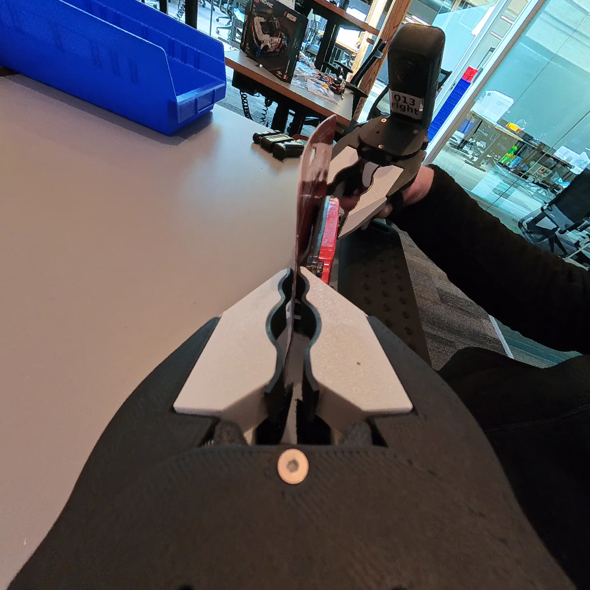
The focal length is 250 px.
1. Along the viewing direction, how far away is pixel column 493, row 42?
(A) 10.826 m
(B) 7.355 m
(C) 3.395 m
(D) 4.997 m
C
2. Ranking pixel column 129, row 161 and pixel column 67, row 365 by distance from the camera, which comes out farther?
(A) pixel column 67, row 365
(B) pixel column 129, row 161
B
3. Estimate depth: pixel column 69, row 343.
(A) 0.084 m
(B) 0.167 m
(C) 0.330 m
B
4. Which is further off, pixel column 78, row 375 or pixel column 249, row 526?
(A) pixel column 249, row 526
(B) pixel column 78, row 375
B
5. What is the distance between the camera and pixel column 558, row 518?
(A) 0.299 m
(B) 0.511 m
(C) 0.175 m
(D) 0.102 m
C
